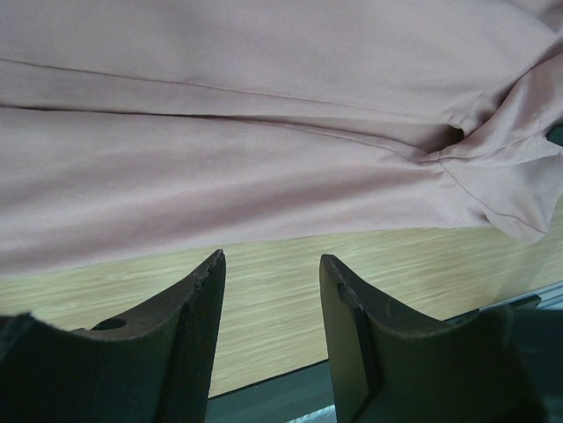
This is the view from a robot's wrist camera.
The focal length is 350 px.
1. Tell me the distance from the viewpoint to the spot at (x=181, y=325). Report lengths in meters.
Its depth is about 0.074 m.
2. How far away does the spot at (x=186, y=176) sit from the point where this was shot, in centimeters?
Estimated at 21.0 cm.
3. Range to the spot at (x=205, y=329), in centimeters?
The depth is 10.0 cm.
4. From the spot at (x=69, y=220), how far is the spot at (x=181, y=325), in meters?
Best guess: 0.167 m.
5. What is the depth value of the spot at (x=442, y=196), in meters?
0.324 m, roughly.
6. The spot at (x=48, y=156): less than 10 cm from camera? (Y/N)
N
